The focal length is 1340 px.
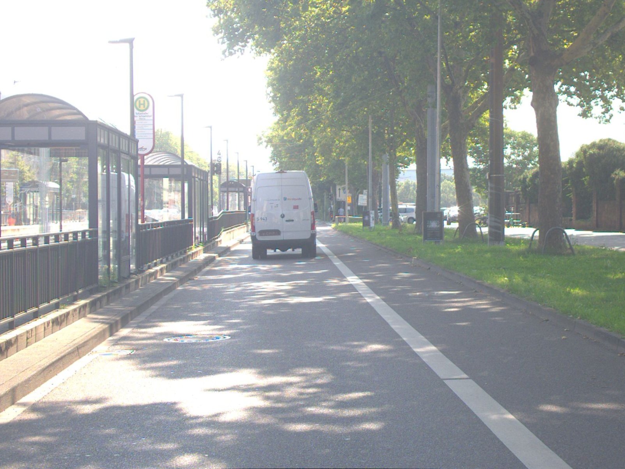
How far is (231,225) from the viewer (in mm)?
56102

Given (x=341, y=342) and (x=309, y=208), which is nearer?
(x=341, y=342)

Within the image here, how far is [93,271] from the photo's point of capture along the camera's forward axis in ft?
61.3

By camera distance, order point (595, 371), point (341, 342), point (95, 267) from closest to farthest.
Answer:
point (595, 371) < point (341, 342) < point (95, 267)

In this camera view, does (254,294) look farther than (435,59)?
No

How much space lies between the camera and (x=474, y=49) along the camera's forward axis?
4420cm

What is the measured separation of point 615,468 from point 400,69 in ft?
180

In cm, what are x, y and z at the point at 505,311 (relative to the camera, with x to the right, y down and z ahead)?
(267, 106, 1856)

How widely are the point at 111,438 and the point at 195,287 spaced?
1751 cm

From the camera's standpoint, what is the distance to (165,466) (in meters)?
8.10

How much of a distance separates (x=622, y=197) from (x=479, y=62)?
19.7 m

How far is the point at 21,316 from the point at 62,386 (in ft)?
6.21

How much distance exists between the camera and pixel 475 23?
149 feet

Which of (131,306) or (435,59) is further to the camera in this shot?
(435,59)

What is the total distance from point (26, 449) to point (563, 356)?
6.18 metres

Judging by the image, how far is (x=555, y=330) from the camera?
1588 centimetres

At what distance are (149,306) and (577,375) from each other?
9.36 m

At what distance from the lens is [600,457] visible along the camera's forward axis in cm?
817

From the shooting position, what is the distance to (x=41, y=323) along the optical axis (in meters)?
14.7

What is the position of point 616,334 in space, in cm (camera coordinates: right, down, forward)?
(320, 105, 1407)

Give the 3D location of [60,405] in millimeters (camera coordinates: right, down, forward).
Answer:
(-2006, 1349, 10681)

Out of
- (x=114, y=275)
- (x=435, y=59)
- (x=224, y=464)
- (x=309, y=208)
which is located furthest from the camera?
(x=435, y=59)

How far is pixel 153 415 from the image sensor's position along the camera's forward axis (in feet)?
33.1
